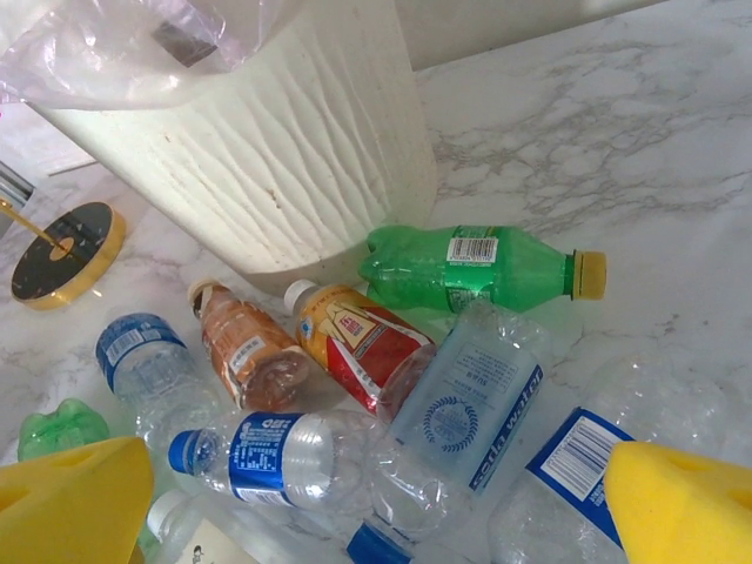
- If the screen darkens row by row starting at the bottom, which of the bottle @ 440,269 or the blue printed label @ 256,481 goes dark first?
- The blue printed label
- If the items were listed from top to bottom as they appear in the image, would the yellow-orange cap @ 589,263 come before the blue printed label @ 256,481?
- Yes
- Suppose the blue printed label @ 256,481 gets carried past the yellow-orange cap @ 589,263 to its far side. Would it go left or right across the image?
- Right
- Turn the picture upside down. Is the blue printed label @ 256,481 now to the right or left of the yellow-orange cap @ 589,263?
- Right
